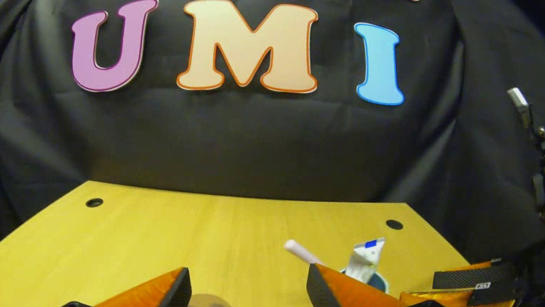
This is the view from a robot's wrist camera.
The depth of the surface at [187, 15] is eighteen inches.
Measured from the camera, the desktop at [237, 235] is eighteen inches away.
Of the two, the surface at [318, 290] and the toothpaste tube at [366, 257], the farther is the toothpaste tube at [366, 257].
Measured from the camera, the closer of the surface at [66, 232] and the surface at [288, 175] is the surface at [66, 232].
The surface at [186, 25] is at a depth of eighteen inches.
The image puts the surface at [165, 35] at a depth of eighteen inches.
